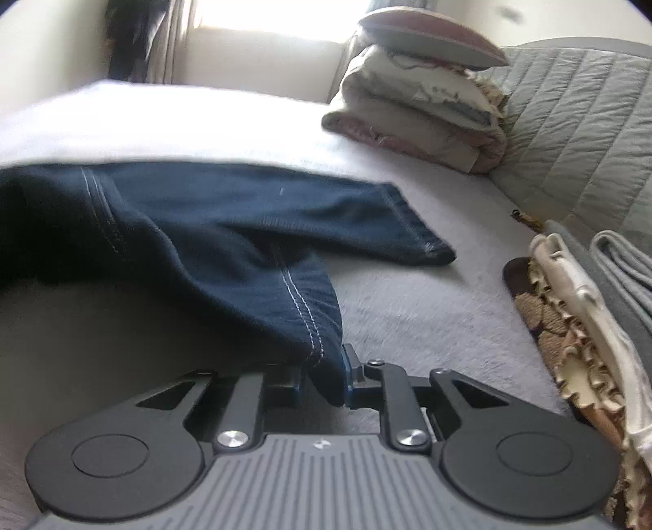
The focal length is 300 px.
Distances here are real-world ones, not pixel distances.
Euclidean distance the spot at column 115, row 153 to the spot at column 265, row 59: 2122 millimeters.
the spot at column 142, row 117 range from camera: 608 millimeters.
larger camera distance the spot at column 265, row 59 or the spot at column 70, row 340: The spot at column 265, row 59.
